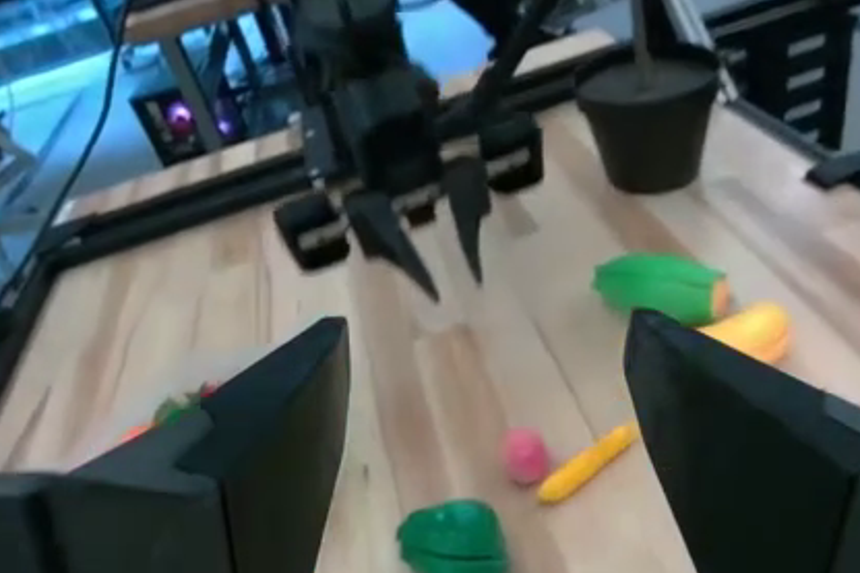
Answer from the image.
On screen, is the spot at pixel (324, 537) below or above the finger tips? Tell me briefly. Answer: The spot at pixel (324, 537) appears below the finger tips in the photo.
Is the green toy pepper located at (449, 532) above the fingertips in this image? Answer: No.
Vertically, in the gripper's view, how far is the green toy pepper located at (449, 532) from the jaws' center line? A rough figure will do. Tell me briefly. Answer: Move 195 millimeters down.
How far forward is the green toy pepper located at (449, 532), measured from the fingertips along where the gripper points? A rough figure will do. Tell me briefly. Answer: Close to 158 millimeters.
